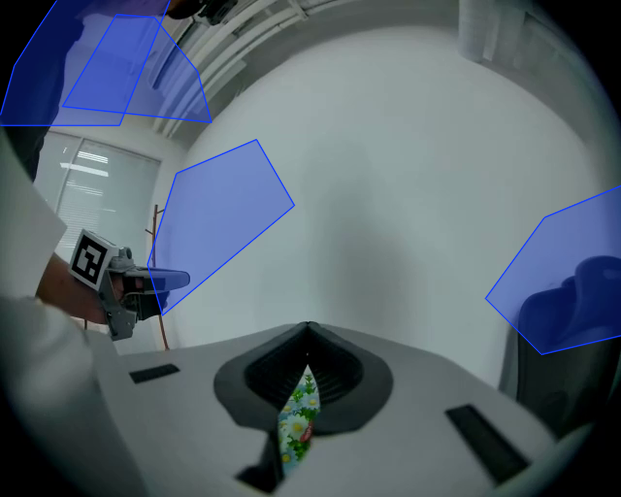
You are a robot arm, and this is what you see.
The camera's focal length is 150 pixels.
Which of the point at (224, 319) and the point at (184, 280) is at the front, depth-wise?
point at (184, 280)
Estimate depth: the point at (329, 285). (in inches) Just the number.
15.0
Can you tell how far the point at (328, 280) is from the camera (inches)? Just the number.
15.1
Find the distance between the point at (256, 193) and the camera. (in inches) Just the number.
21.2
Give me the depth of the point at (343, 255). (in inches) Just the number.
14.5
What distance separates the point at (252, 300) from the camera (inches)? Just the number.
19.9
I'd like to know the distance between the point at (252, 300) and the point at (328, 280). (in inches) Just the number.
12.2
